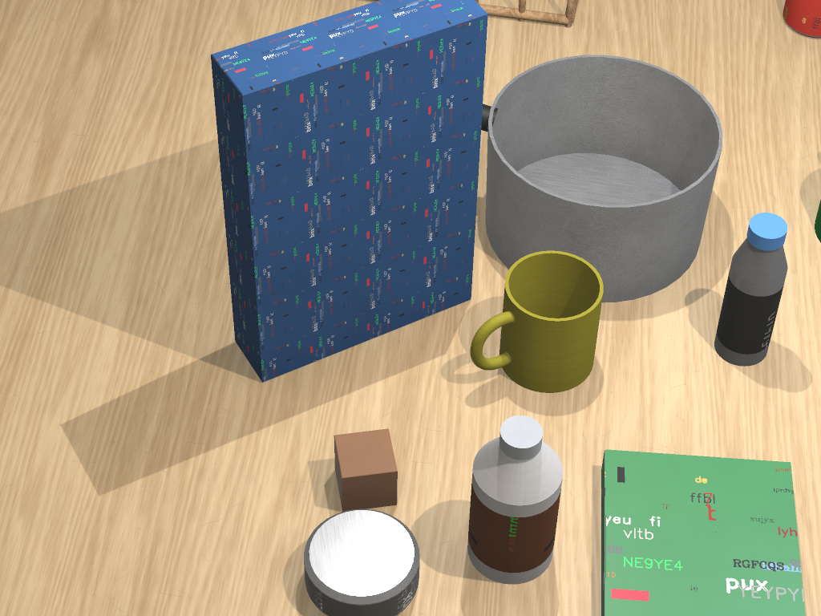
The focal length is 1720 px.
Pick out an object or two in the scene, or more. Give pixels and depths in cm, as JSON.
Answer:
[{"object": "bottle", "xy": [753, 292], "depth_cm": 137.6}, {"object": "can", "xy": [361, 565], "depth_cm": 125.2}]

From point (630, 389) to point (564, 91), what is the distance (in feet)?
0.989

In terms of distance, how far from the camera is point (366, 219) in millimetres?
1349

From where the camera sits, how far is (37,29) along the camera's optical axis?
1.740 m

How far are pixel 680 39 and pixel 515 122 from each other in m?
0.285

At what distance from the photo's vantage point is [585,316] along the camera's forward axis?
136.0 cm

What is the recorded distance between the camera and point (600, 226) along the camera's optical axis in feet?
4.655

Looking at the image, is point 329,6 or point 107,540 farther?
point 329,6

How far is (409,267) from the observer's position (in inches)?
55.71

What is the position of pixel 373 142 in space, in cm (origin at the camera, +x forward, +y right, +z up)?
(129.6, -2.8, 12.5)

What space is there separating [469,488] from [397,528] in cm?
9.3

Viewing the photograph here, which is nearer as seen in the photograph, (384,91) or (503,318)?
(384,91)

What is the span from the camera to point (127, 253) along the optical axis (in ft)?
4.987

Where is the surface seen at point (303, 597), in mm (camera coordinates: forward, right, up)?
(1273, -79, -214)

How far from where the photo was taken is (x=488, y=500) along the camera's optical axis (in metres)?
1.223

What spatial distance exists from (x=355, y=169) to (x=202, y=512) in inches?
11.35

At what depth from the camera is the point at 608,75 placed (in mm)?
1551

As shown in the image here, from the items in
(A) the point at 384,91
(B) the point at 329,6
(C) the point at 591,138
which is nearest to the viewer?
(A) the point at 384,91
